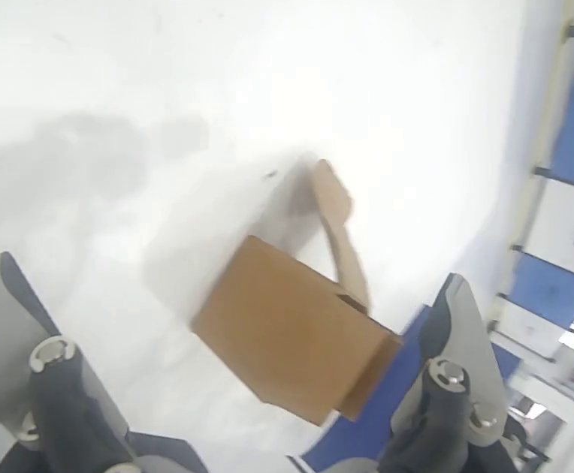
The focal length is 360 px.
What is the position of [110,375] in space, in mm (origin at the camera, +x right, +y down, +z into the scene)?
(-116, 91, 223)

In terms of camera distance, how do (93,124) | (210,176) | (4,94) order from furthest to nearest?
(210,176)
(93,124)
(4,94)

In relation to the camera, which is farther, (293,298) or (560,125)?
(560,125)

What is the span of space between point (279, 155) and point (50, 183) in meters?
0.144

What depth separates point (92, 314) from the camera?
0.195 m

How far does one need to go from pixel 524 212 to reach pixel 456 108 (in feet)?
14.311

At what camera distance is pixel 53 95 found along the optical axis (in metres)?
0.140

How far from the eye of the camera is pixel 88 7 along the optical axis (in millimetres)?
137

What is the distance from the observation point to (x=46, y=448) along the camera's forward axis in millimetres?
63

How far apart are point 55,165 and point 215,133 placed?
3.38 inches

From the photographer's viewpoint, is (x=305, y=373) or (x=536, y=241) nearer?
(x=305, y=373)

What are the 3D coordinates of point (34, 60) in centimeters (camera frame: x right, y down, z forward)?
(-9.7, -6.8, 13.1)

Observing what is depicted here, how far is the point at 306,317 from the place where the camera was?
22.8 centimetres

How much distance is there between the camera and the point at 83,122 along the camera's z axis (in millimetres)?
152

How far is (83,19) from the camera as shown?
137 mm

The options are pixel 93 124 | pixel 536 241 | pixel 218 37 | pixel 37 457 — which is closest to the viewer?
pixel 37 457

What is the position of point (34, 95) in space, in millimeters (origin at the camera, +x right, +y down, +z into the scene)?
(-100, -56, 135)

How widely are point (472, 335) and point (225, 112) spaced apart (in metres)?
0.166

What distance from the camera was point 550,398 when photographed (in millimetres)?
4767

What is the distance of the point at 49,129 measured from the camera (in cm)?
14.4

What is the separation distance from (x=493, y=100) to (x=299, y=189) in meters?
0.367

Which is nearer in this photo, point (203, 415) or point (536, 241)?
point (203, 415)

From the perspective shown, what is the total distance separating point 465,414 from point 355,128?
0.257 metres
